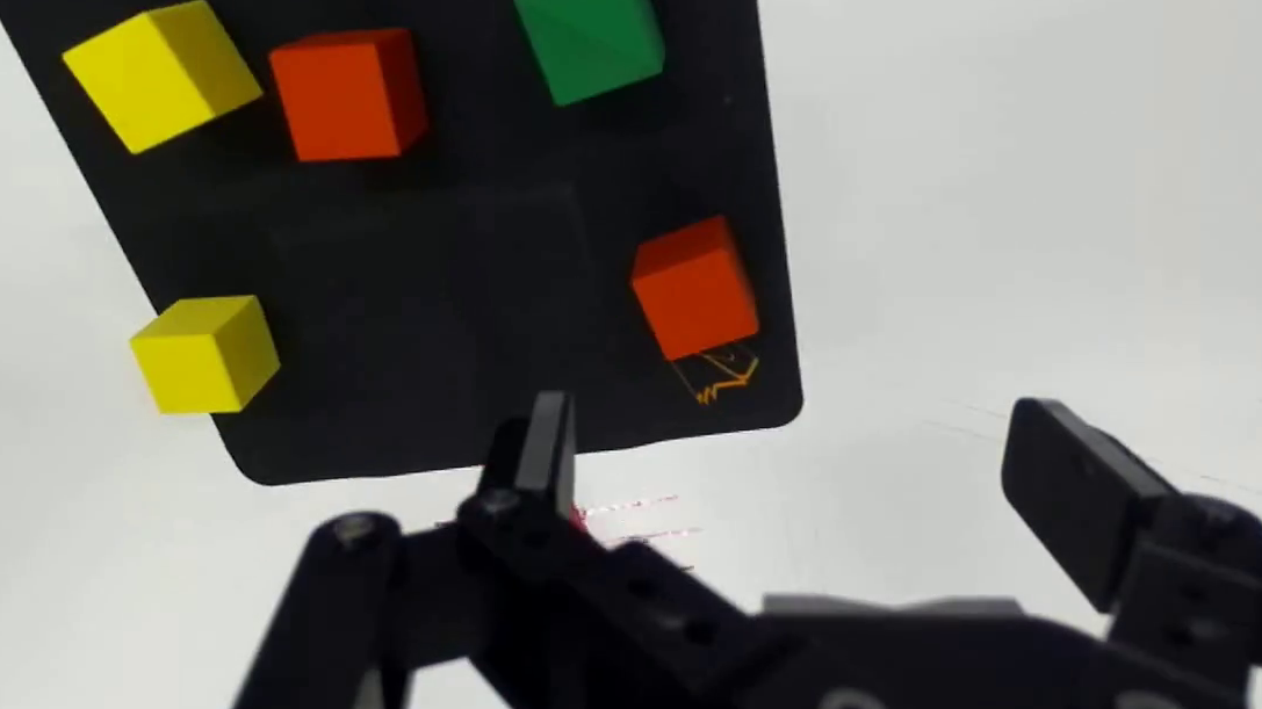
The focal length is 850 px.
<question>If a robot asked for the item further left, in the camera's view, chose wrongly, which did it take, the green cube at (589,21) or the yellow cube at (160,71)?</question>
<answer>the green cube</answer>
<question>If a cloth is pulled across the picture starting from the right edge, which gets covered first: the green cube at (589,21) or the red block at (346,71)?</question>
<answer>the green cube</answer>
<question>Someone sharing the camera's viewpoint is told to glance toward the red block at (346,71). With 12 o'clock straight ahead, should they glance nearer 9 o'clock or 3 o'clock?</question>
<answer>9 o'clock</answer>
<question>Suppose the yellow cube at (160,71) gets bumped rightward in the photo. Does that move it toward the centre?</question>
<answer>yes</answer>
